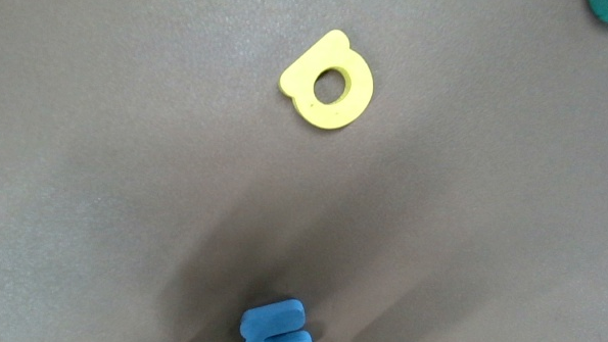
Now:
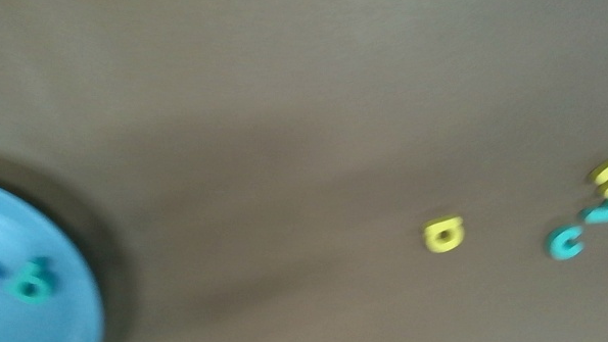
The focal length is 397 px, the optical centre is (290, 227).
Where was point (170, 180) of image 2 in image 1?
out of view
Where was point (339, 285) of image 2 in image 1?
[180, 287]
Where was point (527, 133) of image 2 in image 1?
out of view
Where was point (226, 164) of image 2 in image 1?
out of view
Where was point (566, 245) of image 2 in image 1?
out of view
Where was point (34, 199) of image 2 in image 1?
out of view
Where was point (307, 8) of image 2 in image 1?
out of view
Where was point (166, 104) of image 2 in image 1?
out of view
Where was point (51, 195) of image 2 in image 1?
out of view
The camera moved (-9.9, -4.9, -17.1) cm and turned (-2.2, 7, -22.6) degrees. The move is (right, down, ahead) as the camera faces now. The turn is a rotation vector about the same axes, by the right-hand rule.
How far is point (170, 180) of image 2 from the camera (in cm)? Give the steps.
Match in image 1: out of view, so can't triangulate
Depth ~ 27.0 cm
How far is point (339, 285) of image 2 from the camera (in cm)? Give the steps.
Match in image 1: (180, 287)
Lens distortion: small
Corrected for the turn = (180, 287) rotated by (2.2, -7, 22.6) degrees = (115, 216)
Shift in x = 115 - 339 = -224 px
Pixels from centre = 115 - 290 = -175 px
Depth = (focal length * move right - pixels from centre * move ahead) / shift = (397 * (-9.9) - (-175) * (-17.1)) / (-224) = (-3930.3 - 2992.5) / (-224) = -6922.8 / (-224) = 30.9 cm
